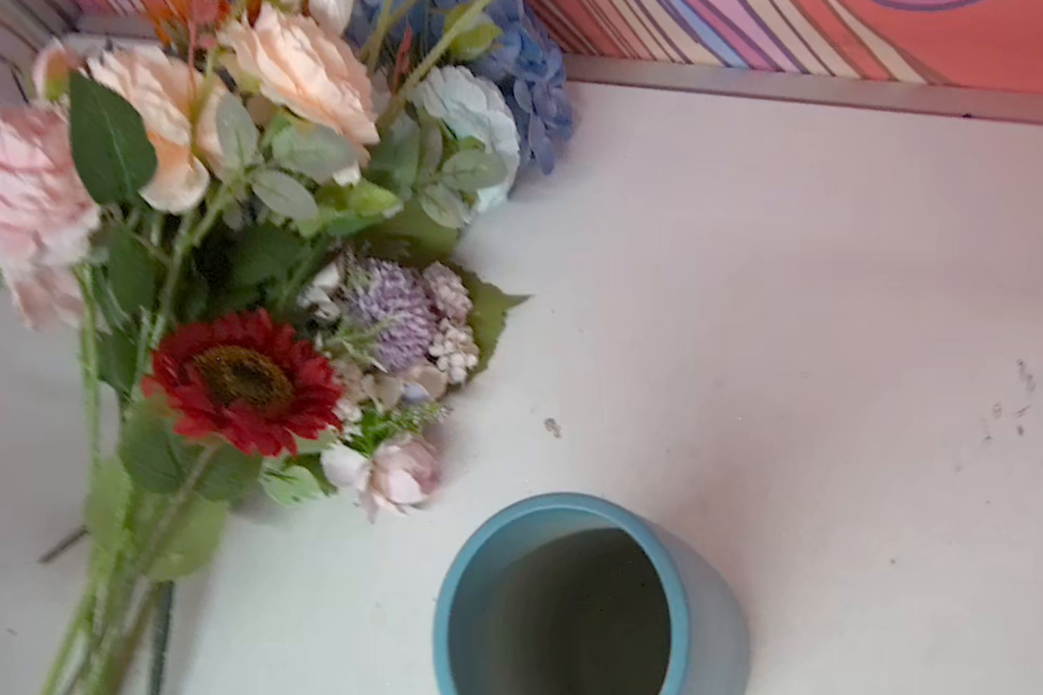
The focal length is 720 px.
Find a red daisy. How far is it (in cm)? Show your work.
Location: (245, 382)
Endpoints: (176, 413), (318, 353)
Span in the image = √((318 - 176)² + (413 - 353)²) = 154 px
Real span ≈ 7.9 cm
Distance = focal length · real span / span in the image = 720 · 7.9 / 154 = 36.9 cm
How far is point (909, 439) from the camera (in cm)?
39.5
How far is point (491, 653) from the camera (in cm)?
22.5
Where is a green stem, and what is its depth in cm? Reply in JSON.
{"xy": [466, 17], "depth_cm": 40.8}
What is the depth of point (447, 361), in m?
0.442
